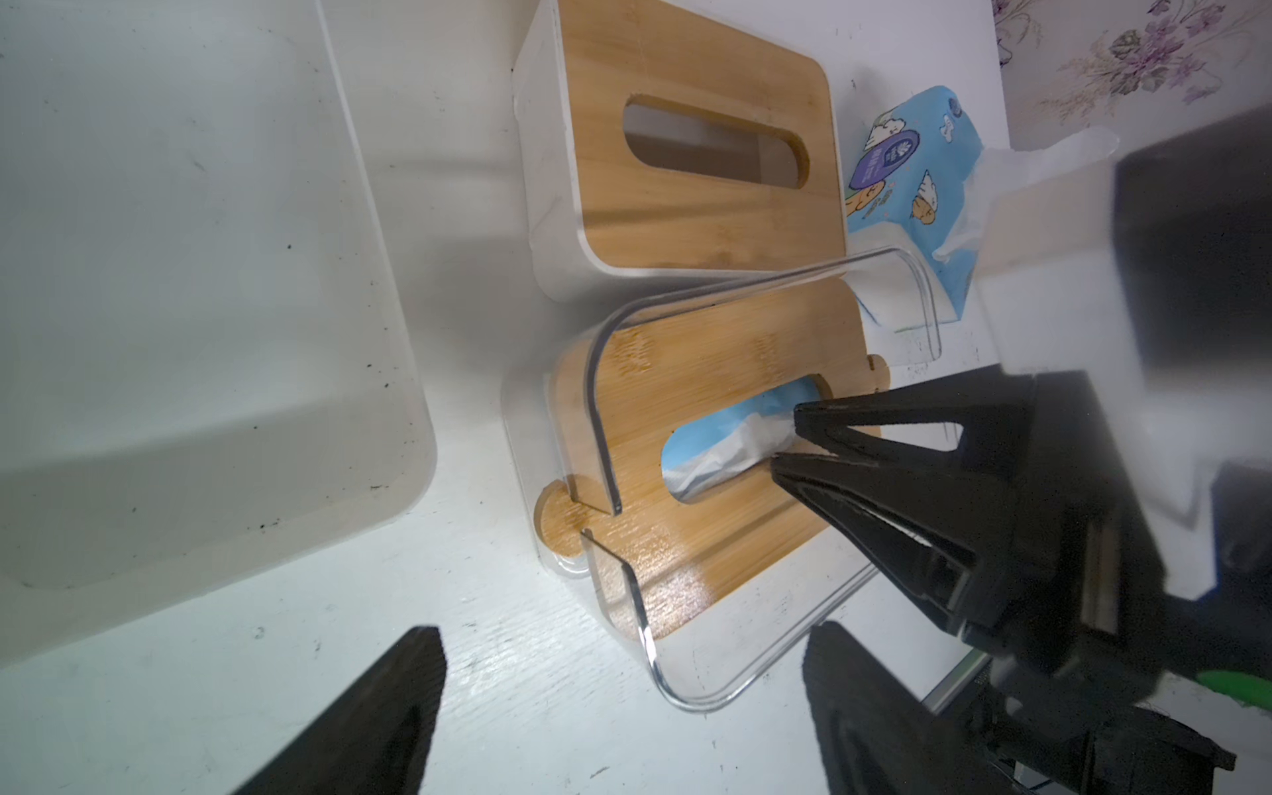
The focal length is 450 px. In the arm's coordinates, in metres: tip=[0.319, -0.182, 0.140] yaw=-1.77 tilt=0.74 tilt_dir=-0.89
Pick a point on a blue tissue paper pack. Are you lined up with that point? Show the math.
Blue tissue paper pack: at (911, 172)
Going straight down, the gripper lands at: (487, 527)
Offset right in the image ≈ 0.260 m
Offset up in the image ≈ 0.203 m
Image right, in the arm's axes = (cos(yaw), sin(yaw)) = (cos(-1.77), sin(-1.77)) = (-0.198, -0.980)
Image up, in the arm's axes = (-sin(yaw), cos(yaw)) = (0.980, -0.198)
Move = offset right × image right + offset up × image up = 0.260 × (-0.198, -0.980) + 0.203 × (0.980, -0.198) = (0.147, -0.295) m
Target = tip + move = (0.319, -0.182) + (0.147, -0.295) = (0.466, -0.477) m
Length of the move = √(0.147² + (-0.295)²) = 0.330 m
Lined up (within 0.02 m)? 0.330 ≥ 0.02, so no
